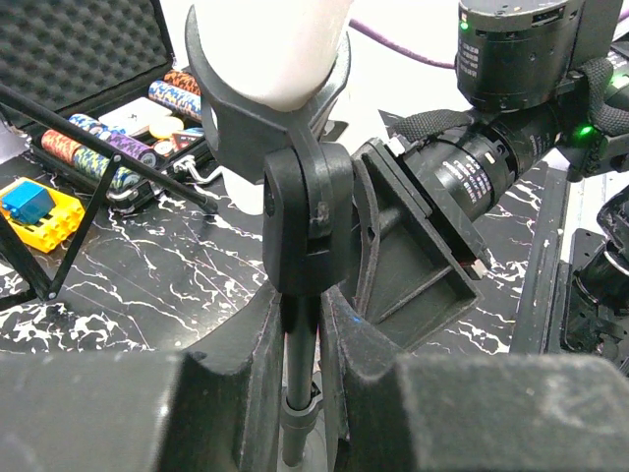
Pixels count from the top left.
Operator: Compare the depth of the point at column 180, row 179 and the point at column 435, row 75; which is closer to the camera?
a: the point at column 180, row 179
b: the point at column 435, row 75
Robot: a
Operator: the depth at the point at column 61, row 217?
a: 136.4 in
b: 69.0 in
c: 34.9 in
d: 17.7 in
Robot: d
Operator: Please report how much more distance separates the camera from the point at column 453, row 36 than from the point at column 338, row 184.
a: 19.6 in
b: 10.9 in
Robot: a
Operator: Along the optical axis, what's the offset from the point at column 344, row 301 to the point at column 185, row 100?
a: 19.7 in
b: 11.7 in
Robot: a
